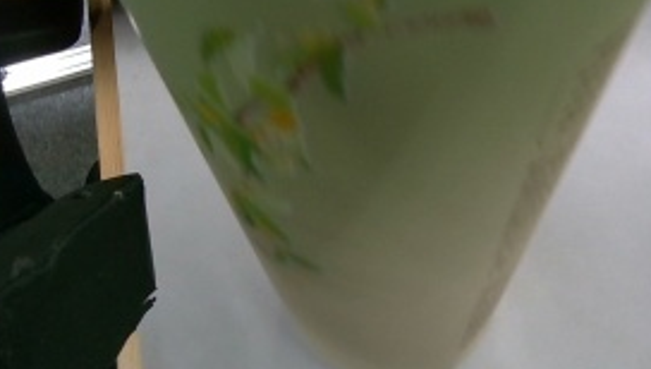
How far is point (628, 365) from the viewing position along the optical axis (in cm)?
17.6

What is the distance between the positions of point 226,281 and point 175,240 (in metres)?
0.03

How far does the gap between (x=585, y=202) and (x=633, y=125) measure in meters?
0.05

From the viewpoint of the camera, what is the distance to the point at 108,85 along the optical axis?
27.5cm

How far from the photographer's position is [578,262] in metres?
0.20

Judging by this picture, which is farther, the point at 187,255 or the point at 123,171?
the point at 123,171

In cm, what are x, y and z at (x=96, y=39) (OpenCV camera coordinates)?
(-12.7, -8.1, 29.4)

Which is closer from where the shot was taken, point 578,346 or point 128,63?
point 578,346

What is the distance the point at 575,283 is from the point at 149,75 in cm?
22.6

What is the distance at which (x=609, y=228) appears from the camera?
202mm

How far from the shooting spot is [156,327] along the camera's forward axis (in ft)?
0.67

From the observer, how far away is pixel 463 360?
184 millimetres

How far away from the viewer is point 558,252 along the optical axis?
0.20 m

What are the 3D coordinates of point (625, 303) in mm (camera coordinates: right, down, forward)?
(110, 44, 186)

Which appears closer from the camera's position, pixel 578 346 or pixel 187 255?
pixel 578 346

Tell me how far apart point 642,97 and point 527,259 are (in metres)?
0.10

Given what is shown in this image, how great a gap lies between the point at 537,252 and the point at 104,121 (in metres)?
0.21

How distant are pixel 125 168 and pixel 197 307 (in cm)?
8.0

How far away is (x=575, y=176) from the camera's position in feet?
0.71

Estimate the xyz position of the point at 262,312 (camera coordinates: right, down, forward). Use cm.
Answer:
(-2.4, 4.9, 20.2)

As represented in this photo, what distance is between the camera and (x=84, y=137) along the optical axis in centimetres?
103.1

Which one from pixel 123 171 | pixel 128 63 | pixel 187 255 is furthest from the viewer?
pixel 128 63

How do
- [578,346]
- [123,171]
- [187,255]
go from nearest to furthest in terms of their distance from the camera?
[578,346]
[187,255]
[123,171]
